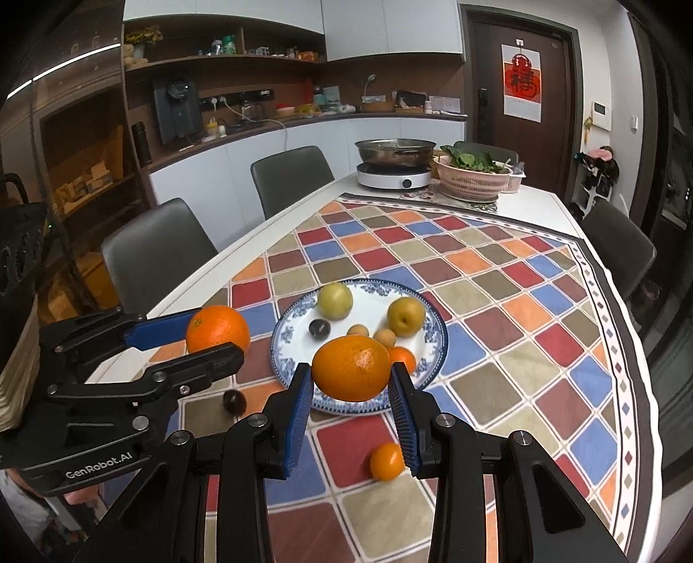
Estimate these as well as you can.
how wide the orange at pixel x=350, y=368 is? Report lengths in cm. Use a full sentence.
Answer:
Measured across, the orange at pixel x=350, y=368 comes to 3.4 cm.
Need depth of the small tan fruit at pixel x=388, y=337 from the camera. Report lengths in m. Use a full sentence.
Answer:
Seen from the camera, the small tan fruit at pixel x=388, y=337 lies at a depth of 0.304 m.
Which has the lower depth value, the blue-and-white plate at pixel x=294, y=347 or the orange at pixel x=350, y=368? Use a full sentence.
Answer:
In this photo, of the blue-and-white plate at pixel x=294, y=347 and the orange at pixel x=350, y=368, the one closer to the camera is the orange.
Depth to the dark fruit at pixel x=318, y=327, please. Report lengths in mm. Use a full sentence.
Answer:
The camera sees the dark fruit at pixel x=318, y=327 at a depth of 326 mm.
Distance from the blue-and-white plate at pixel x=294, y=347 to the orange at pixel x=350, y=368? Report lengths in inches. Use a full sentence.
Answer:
The distance of the orange at pixel x=350, y=368 from the blue-and-white plate at pixel x=294, y=347 is about 9.1 in.
